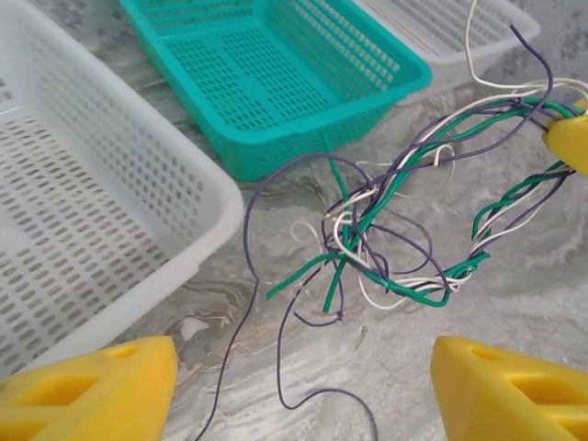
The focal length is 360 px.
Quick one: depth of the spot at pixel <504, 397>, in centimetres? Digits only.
6.2

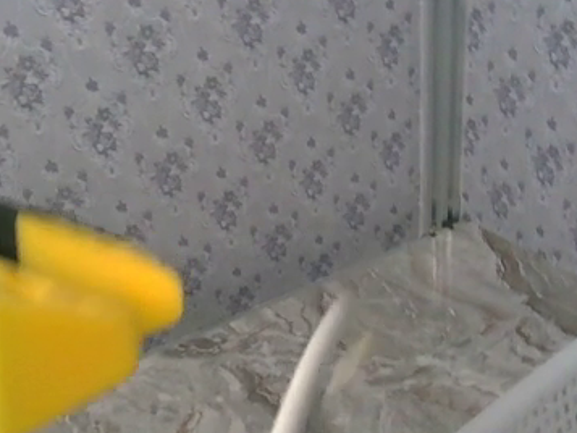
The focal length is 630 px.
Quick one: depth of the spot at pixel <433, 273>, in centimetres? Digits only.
72.9

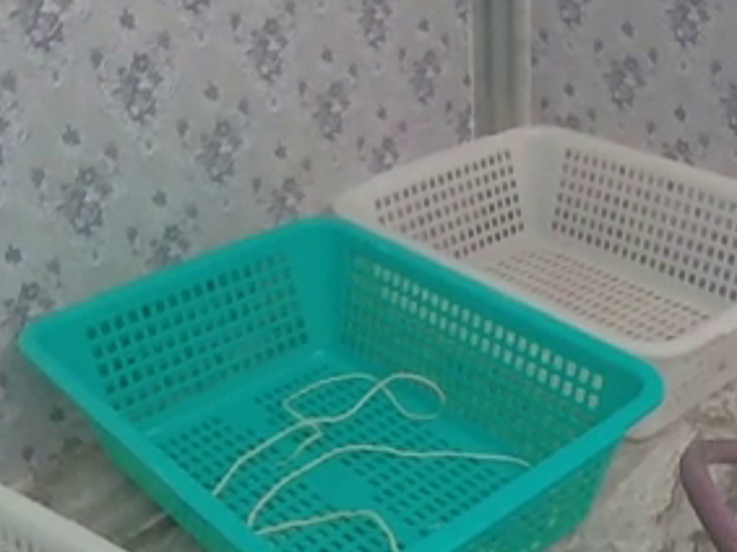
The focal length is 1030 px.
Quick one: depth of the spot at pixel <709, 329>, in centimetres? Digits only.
62.8

